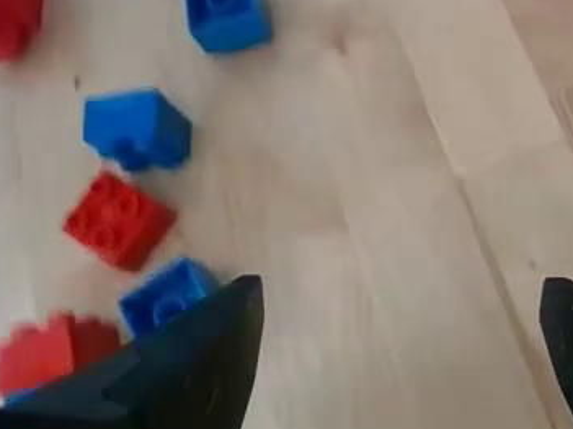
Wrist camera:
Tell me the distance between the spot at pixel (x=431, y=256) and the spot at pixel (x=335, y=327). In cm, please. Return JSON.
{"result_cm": 4.6}
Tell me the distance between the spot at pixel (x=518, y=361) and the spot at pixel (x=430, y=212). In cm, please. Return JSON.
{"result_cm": 6.5}
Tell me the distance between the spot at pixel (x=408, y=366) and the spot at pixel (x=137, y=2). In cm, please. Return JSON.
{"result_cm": 21.9}
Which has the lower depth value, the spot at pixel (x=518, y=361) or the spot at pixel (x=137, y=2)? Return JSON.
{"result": "spot at pixel (x=518, y=361)"}
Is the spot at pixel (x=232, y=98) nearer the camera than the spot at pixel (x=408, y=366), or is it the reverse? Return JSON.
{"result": "spot at pixel (x=408, y=366)"}
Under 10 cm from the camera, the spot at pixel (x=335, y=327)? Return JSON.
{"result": false}
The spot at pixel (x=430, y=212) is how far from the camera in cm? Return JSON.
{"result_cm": 20.6}
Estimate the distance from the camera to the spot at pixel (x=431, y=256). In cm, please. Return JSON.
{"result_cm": 20.1}
